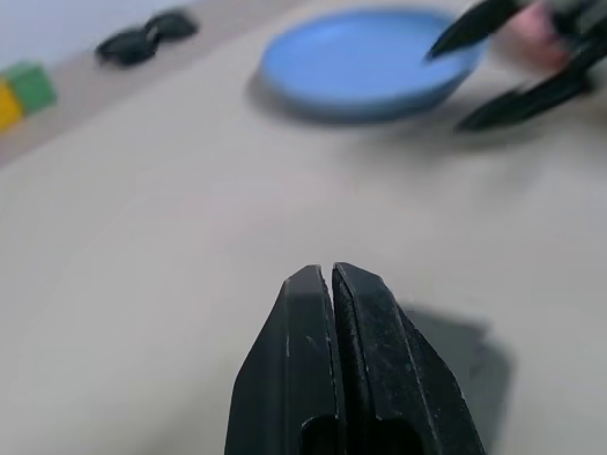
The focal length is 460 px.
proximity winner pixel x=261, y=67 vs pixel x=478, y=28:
Pixel x=478, y=28
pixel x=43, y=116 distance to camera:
48.1 centimeters
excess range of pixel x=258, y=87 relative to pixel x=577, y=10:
17.5 centimeters
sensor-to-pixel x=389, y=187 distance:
29.0 centimeters
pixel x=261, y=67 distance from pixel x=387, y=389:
45.0 centimeters
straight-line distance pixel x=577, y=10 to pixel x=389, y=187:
13.9 centimeters
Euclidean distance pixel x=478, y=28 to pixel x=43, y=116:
43.4 centimeters
